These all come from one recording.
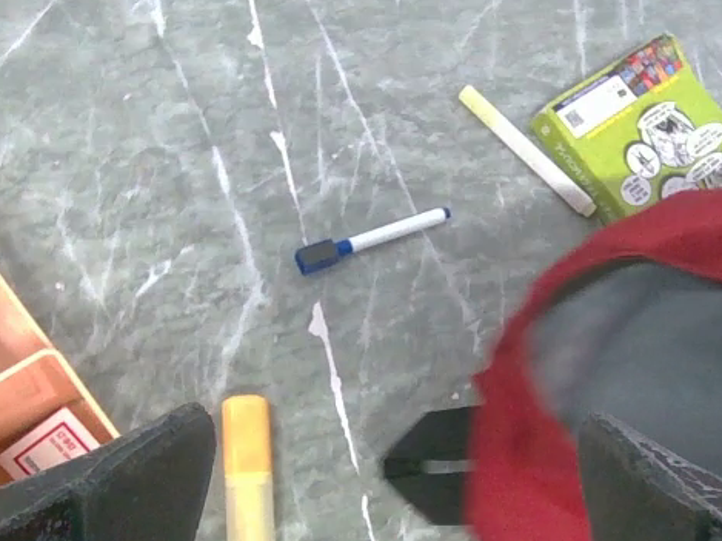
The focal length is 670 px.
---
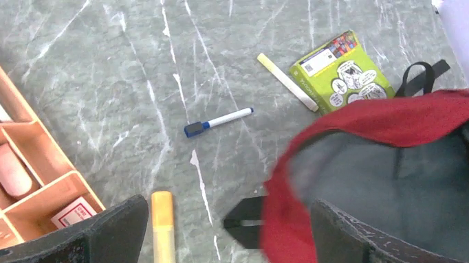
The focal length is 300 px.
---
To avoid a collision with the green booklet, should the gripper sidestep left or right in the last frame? left
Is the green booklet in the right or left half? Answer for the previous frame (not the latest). right
